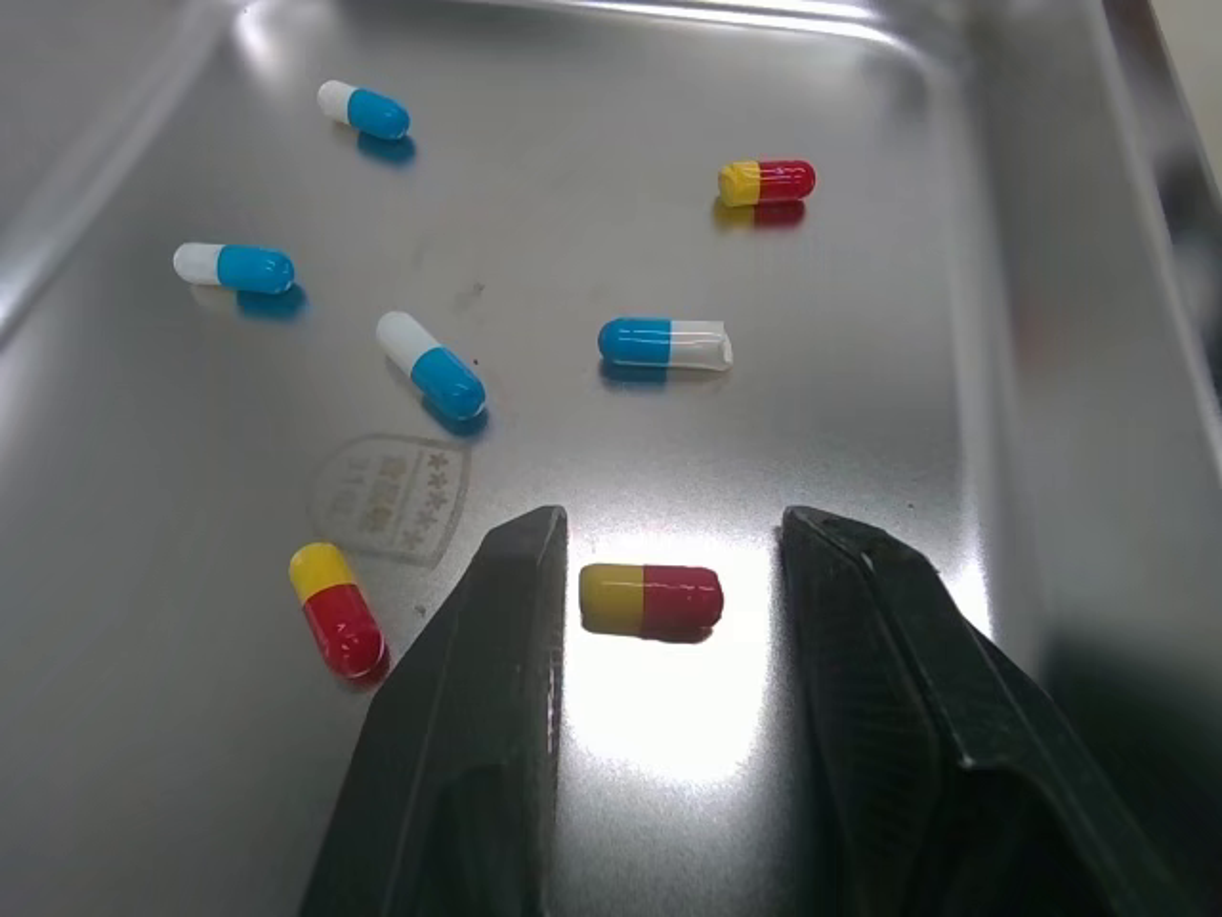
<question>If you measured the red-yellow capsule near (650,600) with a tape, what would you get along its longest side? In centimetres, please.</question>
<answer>around 1.9 centimetres</answer>
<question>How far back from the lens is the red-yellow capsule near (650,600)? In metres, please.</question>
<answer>The depth is 0.098 metres.</answer>
